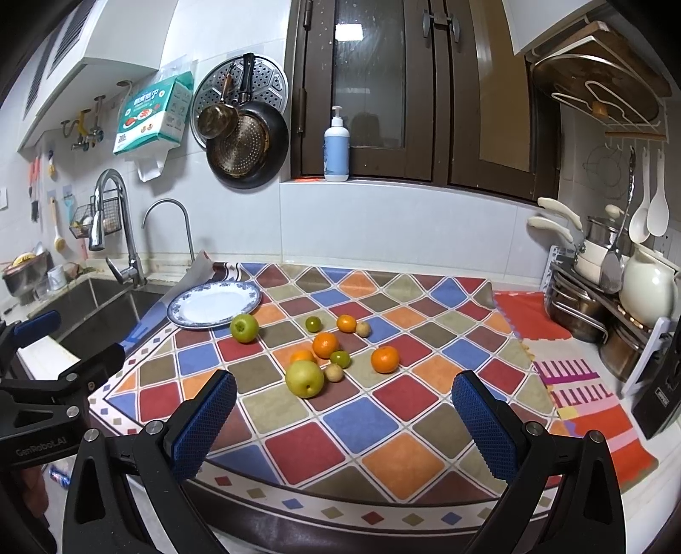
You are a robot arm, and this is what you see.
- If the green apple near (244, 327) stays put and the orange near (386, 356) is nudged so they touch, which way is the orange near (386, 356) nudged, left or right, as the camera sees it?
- Left.
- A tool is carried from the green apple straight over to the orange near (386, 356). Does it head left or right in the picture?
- Right.
